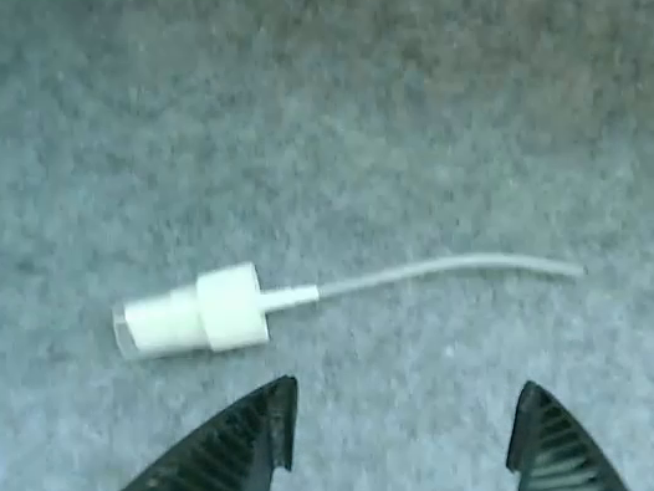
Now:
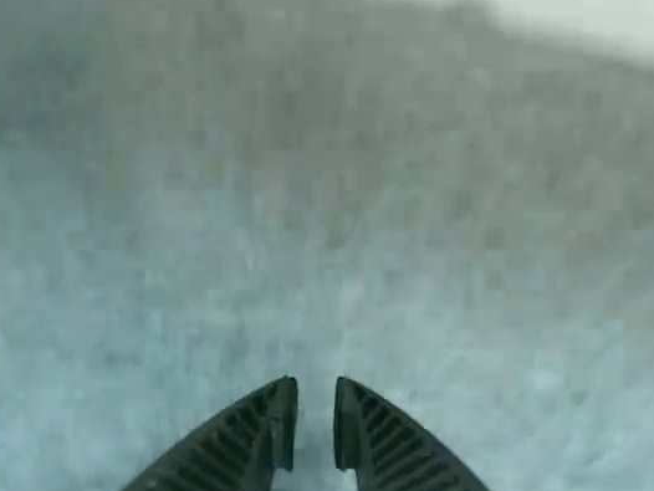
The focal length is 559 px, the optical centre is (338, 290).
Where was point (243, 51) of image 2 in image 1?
out of view
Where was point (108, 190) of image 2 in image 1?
[100, 18]
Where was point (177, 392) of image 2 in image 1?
[170, 177]
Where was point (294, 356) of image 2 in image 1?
[257, 149]
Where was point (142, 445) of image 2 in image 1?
[148, 214]
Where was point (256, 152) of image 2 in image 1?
out of view
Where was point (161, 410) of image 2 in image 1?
[159, 190]
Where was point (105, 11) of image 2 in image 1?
out of view
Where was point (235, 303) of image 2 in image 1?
[209, 109]
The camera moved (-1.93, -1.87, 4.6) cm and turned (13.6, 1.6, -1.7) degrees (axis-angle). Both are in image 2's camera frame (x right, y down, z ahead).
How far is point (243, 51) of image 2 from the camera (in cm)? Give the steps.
Same point in image 1: out of view, so can't triangulate
Depth by eye ≈ 17.2 cm
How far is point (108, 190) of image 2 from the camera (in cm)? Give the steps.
Same point in image 1: (100, 18)
Lens distortion: small
With the camera's turn undone = (100, 18) rotated by (-13.6, -1.6, 1.7) degrees = (107, 159)
Parallax in y = 159 - 190 = -31 px
Pixels from centre = 159 - 290 = -131 px
Depth = (focal length · move down - pixels from centre · move ahead) / parallax = (559 · (-1.87) - (-131) · 4.6) / (-31) = (-1045.33 - (-602.6)) / (-31) = -442.73 / (-31) = 14.3 cm
